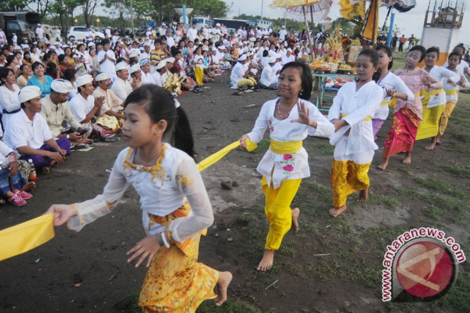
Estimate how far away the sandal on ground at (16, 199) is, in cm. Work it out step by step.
Edge pixels: (11, 195), (23, 206)
Real size ≈ 19.3 cm
Apparent size = √((23 − 11)² + (206 − 195)²) = 16 px
Focal length ≈ 350 px
Distance = focal length × real size / apparent size = 350 × 19.3 / 16 = 422.2 cm
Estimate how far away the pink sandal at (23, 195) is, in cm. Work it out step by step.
Edge pixels: (16, 191), (31, 198)
Real size ≈ 20.6 cm
Apparent size = √((31 − 16)² + (198 − 191)²) = 17 px
Distance = focal length × real size / apparent size = 350 × 20.6 / 17 = 424.1 cm
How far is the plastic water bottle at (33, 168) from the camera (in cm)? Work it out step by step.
Edge pixels: (31, 158), (33, 181)
Real size ≈ 30.9 cm
Apparent size = √((33 − 31)² + (181 − 158)²) = 23 px
Distance = focal length × real size / apparent size = 350 × 30.9 / 23 = 470.2 cm
